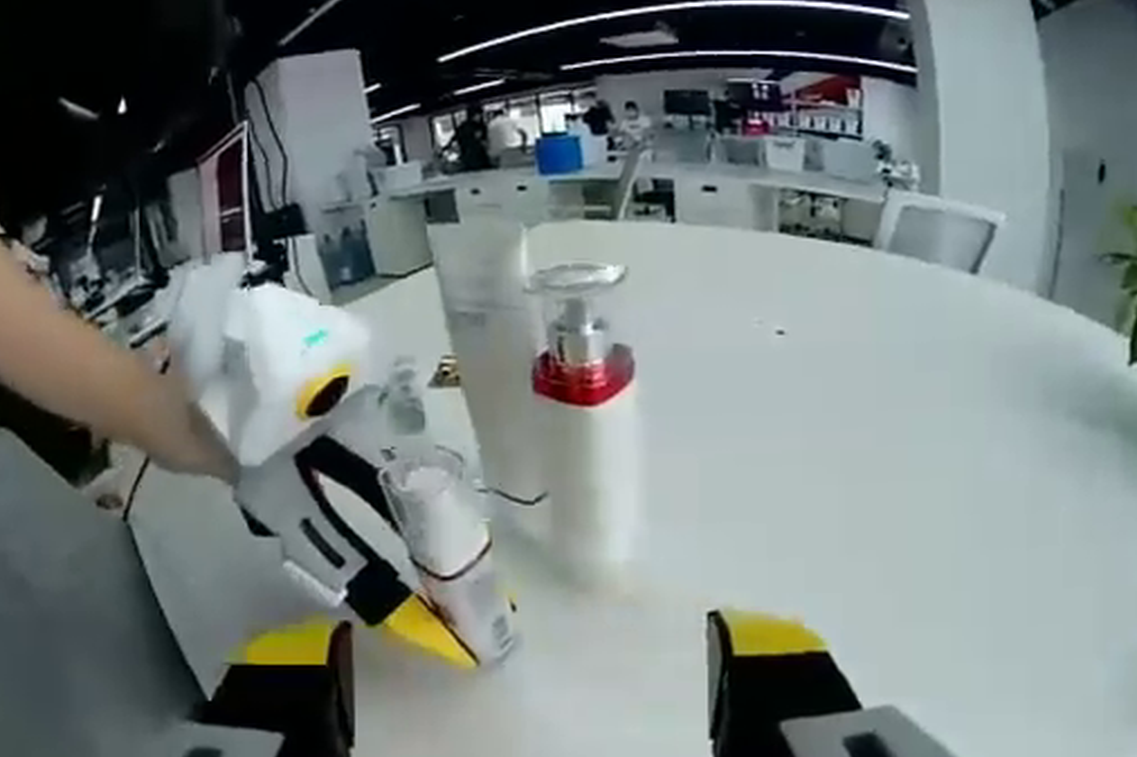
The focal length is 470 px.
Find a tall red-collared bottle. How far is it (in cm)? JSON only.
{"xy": [587, 423], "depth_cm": 19.5}
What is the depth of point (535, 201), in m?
2.65
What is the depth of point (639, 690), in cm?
19.4
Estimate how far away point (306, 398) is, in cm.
16.2
